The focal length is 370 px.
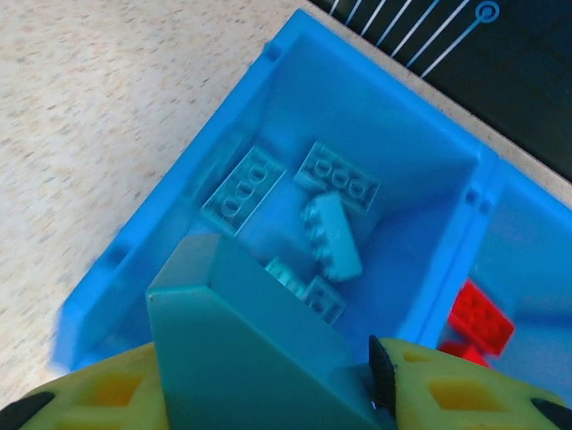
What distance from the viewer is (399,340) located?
0.280 feet

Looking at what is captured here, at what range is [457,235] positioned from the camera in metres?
0.211

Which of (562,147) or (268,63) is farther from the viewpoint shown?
(562,147)

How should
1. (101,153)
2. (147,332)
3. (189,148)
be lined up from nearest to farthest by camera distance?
(189,148)
(147,332)
(101,153)

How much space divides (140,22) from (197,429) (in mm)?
337

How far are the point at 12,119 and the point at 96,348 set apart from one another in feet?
0.603

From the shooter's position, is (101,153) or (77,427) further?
(101,153)

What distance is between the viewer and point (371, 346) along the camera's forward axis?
0.085 meters

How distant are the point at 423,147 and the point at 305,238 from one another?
114 mm

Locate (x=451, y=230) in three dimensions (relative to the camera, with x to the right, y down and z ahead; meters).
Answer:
(0.093, 0.009, 0.210)

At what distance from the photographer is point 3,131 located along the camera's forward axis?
268mm

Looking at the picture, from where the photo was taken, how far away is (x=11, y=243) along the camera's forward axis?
25.4 cm

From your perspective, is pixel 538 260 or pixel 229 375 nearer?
pixel 229 375

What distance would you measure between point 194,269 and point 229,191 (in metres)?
0.215

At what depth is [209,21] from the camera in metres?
0.330

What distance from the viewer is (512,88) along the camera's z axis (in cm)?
34.0

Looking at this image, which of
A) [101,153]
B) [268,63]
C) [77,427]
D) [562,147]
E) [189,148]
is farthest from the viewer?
[562,147]

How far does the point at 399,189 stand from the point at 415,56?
0.514ft

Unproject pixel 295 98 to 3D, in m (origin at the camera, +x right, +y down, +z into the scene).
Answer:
(0.006, -0.081, 0.259)

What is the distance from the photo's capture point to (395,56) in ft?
1.217

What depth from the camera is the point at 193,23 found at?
325 millimetres

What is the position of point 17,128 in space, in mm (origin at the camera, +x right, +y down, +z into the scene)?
(-198, -63, 271)

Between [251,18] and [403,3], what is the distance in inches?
5.32
